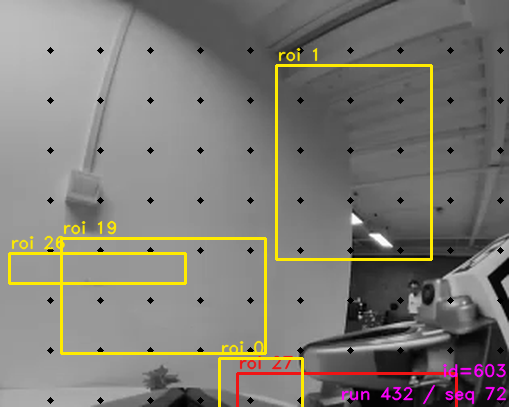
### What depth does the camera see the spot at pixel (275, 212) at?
approx. 1208 mm

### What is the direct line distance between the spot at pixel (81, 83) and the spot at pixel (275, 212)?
approx. 944 mm

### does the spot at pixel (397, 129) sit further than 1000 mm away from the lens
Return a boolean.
true

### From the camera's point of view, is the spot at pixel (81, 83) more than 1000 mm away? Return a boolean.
false

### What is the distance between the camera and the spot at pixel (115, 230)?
approx. 627 mm

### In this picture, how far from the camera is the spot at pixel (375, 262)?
approx. 4574 mm

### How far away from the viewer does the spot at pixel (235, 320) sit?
approx. 897 mm

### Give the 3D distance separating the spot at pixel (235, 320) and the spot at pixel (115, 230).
approx. 586 mm

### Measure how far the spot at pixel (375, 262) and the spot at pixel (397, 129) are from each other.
approx. 3130 mm

